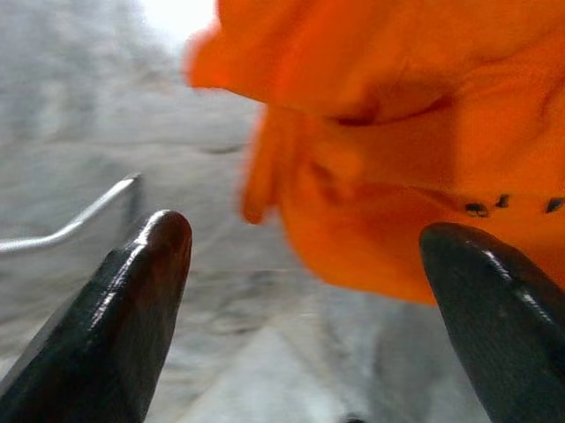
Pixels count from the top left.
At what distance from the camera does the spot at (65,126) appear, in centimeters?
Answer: 85.8
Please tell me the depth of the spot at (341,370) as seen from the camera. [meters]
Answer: 0.639
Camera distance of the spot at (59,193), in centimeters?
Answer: 80.1
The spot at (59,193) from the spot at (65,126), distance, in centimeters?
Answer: 17.7
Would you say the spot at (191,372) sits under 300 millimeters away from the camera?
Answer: no
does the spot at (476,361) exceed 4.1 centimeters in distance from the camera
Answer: yes
